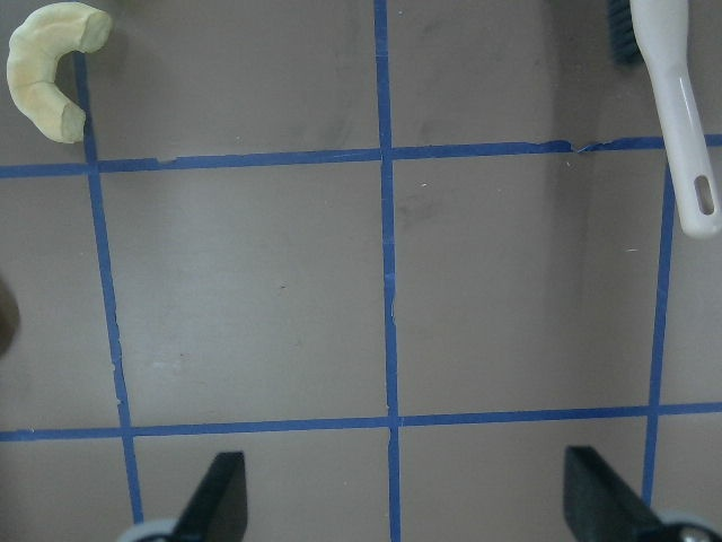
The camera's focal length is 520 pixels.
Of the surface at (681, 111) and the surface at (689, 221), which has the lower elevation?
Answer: surface at (681, 111)
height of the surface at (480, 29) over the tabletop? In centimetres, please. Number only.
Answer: 0.0
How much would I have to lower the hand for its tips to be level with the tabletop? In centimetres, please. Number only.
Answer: 30.0
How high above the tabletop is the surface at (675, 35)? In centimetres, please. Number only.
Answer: 5.5
